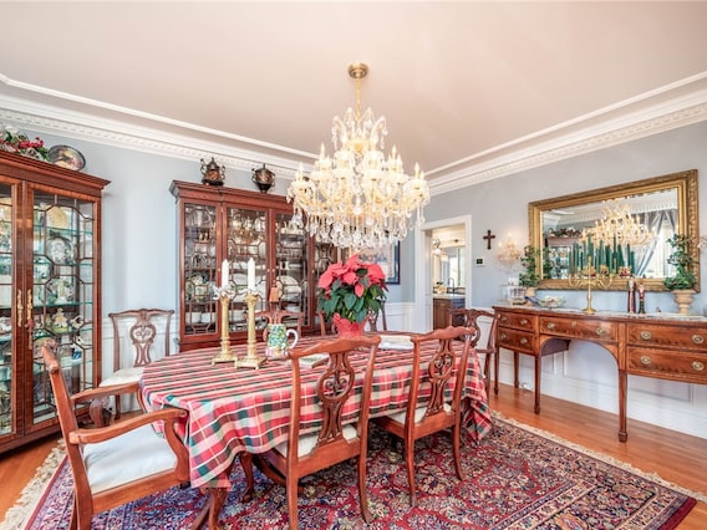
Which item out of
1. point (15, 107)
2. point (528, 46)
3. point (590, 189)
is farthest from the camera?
point (590, 189)

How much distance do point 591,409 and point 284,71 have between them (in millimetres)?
3850

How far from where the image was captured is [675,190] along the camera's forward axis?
2819mm

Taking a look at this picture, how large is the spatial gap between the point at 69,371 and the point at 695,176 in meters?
5.07

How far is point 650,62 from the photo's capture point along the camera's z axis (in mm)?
2270

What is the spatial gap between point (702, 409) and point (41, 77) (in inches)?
212

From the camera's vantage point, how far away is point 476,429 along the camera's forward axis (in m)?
2.44

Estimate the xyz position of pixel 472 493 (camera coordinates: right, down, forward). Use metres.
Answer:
(0.65, 1.27, 1.91)

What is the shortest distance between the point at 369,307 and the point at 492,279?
2.48 metres

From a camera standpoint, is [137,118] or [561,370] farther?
[561,370]

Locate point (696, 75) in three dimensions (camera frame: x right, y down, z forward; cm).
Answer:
(234, -130, 241)

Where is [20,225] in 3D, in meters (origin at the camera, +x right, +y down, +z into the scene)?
(-2.25, -0.26, 2.21)

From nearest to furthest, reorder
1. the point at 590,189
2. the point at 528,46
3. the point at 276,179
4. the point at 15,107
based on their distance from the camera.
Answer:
the point at 528,46 < the point at 15,107 < the point at 590,189 < the point at 276,179

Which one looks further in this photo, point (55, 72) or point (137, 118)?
point (137, 118)

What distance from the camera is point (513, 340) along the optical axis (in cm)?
332

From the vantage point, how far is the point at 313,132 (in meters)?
3.24

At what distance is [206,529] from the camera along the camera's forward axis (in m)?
1.58

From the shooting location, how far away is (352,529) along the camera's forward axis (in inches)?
63.0

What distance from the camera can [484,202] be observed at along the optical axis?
165 inches

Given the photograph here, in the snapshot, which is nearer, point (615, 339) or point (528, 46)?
point (528, 46)

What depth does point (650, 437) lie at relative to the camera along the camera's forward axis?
8.74ft

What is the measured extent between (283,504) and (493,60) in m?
2.89

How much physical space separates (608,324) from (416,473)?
6.24 ft
